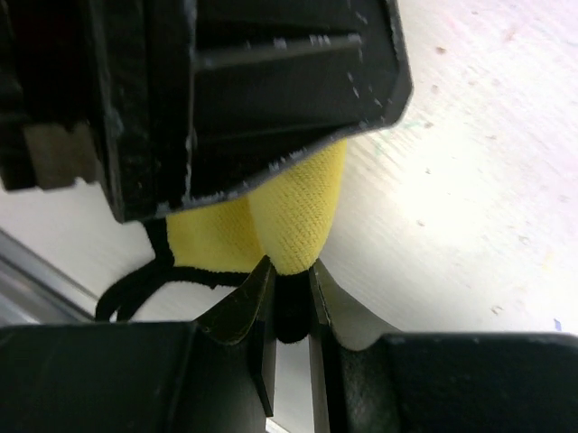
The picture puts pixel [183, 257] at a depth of sixteen centimetres.
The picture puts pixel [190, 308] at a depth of seventeen centimetres.
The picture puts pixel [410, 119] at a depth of sixteen centimetres.
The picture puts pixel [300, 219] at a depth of twelve centimetres.
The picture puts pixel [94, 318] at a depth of seventeen centimetres.
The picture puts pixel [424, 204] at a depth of sixteen centimetres.
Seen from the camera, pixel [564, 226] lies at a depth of sixteen centimetres.
